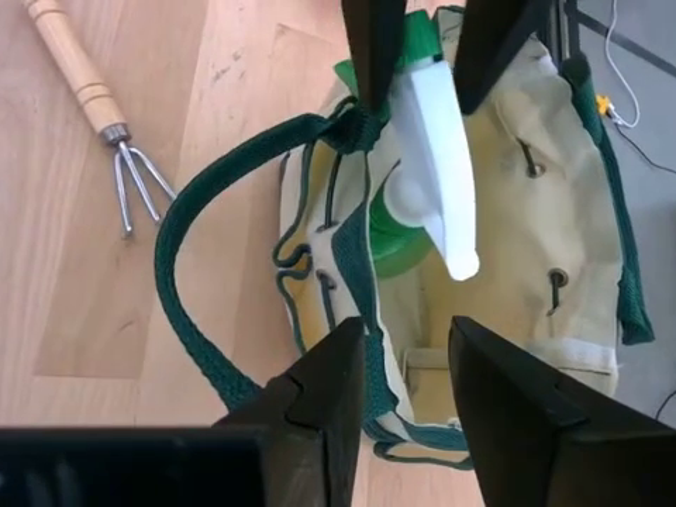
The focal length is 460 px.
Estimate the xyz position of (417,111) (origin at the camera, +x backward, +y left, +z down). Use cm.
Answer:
(-14.1, -2.5, -4.4)

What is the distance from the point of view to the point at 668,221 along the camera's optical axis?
193.8 cm

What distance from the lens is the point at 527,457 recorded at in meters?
0.06

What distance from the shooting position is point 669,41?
2245 millimetres

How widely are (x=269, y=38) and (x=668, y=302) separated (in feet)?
6.85

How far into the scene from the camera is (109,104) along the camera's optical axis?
0.26 metres

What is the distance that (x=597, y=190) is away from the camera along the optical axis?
214 millimetres

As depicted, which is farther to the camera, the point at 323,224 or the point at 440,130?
the point at 323,224

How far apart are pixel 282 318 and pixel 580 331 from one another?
0.17 metres

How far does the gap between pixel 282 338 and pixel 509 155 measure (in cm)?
16.9

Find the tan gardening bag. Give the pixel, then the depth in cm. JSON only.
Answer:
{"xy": [527, 211], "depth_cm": 23.1}

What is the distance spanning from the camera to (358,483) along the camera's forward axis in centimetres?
28.1

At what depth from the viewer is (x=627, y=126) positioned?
1.97 metres

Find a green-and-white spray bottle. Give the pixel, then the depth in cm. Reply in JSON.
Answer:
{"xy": [431, 157], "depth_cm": 14.5}

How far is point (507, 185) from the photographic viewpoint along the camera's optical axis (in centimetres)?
24.2

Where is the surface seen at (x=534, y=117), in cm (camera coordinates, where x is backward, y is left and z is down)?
(-23.4, -10.3, -7.1)

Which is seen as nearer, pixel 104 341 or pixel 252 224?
pixel 104 341

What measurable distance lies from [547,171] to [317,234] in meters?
0.14

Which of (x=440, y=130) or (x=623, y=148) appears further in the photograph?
(x=623, y=148)
